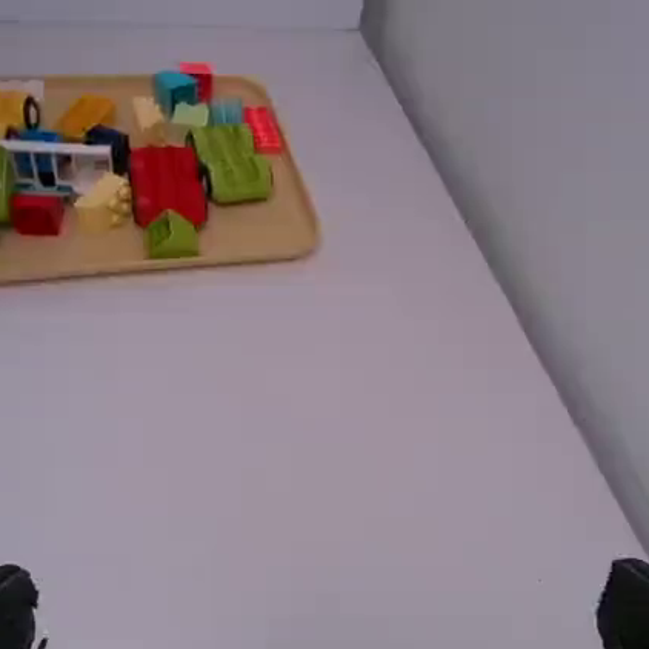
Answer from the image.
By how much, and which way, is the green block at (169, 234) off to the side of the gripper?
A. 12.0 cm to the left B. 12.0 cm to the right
A
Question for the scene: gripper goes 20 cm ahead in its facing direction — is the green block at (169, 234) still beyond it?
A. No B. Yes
B
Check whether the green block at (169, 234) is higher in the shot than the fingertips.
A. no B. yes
B
